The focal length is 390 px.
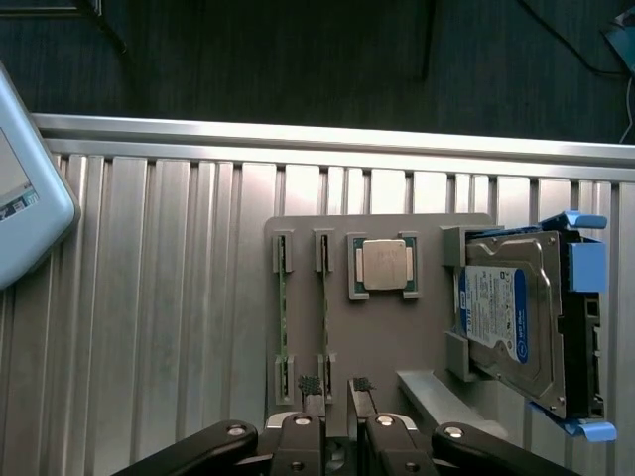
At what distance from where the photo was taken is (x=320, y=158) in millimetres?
364

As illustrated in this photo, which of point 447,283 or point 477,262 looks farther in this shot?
point 447,283

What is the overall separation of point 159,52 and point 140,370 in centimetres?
115.6

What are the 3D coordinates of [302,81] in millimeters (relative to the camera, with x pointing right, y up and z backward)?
(-45, 502, -1215)

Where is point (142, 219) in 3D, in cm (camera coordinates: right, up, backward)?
(-16.0, 2.1, -35.7)

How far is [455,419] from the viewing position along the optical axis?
240 millimetres

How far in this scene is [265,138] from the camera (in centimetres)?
36.2

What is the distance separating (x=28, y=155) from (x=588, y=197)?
0.500 m

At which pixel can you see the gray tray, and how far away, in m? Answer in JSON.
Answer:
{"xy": [387, 338], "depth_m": 0.348}

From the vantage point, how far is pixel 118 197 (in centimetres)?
35.7

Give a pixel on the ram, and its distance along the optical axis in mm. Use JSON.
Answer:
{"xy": [324, 308], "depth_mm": 331}

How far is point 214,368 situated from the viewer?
35.2 centimetres

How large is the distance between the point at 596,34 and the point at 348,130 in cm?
141.3

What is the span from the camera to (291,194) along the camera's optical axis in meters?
0.361

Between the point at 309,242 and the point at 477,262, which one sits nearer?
the point at 477,262

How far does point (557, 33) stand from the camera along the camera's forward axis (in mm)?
1273

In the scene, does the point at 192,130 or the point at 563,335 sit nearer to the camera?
the point at 563,335

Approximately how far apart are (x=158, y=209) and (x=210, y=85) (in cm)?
97.4

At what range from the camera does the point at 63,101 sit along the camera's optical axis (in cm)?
117.8
